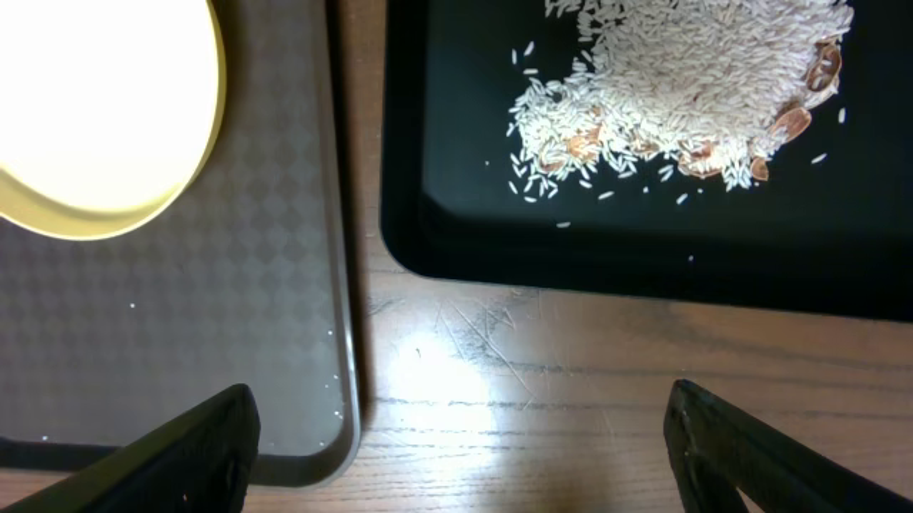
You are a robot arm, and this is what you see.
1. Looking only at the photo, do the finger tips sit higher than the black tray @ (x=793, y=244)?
no
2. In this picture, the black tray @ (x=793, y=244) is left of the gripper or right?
right
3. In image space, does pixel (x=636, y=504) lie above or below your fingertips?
below
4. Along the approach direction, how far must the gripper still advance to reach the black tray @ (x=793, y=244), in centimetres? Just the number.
13.3
